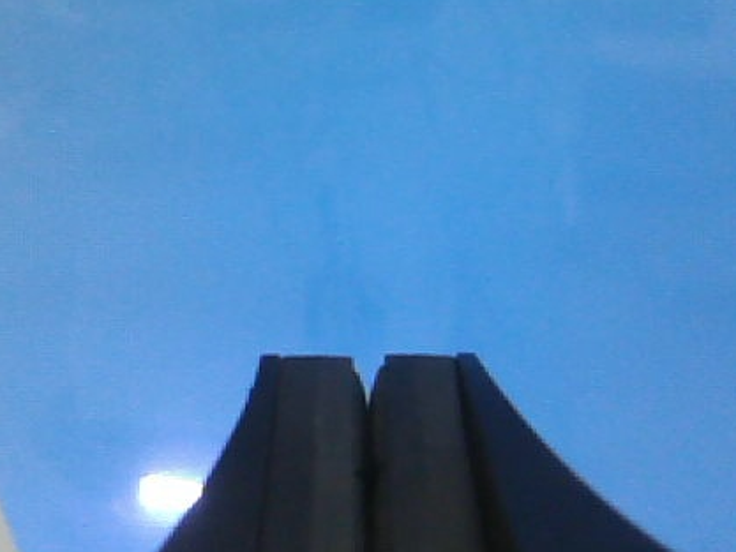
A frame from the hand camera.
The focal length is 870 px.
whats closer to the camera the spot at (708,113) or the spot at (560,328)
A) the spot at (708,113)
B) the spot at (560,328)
A)
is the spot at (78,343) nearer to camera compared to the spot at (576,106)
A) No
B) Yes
A)
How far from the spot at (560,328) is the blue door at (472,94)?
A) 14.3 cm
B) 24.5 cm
A)
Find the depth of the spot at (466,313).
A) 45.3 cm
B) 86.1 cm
A)
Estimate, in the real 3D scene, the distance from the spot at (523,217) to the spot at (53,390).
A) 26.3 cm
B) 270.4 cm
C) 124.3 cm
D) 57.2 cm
A)
